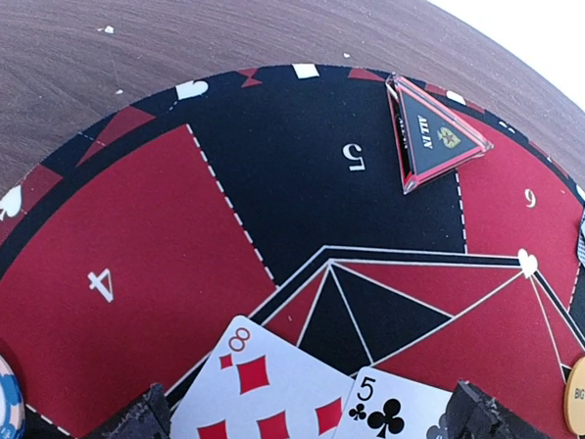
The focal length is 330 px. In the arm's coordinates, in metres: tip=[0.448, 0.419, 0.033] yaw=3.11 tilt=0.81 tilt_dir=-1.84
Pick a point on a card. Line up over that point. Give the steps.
Card: at (264, 404)
Going straight down, the gripper lands at: (302, 404)
Error right in the image ≈ -0.013 m
Error up in the image ≈ 0.001 m
Image right, in the arm's axes = (cos(yaw), sin(yaw)) = (cos(3.11), sin(3.11)) = (-1.000, 0.032)
Image up, in the arm's axes = (-sin(yaw), cos(yaw)) = (-0.032, -1.000)
Move = error right · image right + error up · image up = -0.013 · (-1.000, 0.032) + 0.001 · (-0.032, -1.000) = (0.013, -0.001) m
Goal = tip + move = (0.448, 0.419) + (0.013, -0.001) = (0.461, 0.418) m
Distance to move = √(0.013² + (-0.001)²) = 0.013 m
Lined up to begin with (within 0.02 m)? 0.013 < 0.02, so yes
